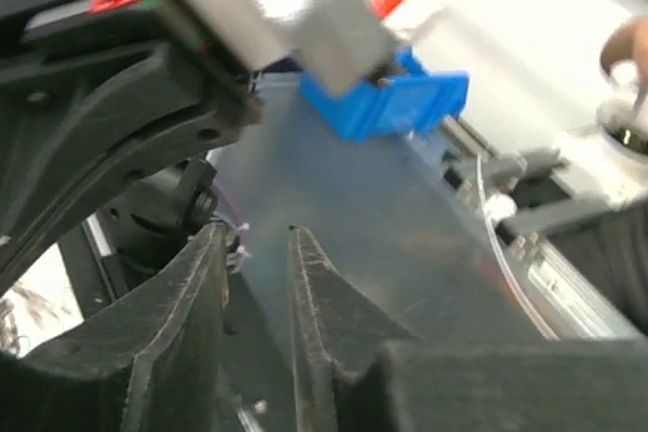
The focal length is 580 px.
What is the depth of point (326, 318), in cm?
8.6
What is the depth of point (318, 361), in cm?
6.3
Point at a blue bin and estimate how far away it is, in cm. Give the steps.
Pixel: (416, 99)
Edge pixels: (311, 103), (468, 85)
Size in the image = sqrt((468 - 311)^2 + (103 - 85)^2) = 158 px
Actual size ≈ 24.6 cm
Distance from the camera = focal length * actual size / size in the image = 580 * 24.6 / 158 = 90.3 cm
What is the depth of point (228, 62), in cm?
19.2
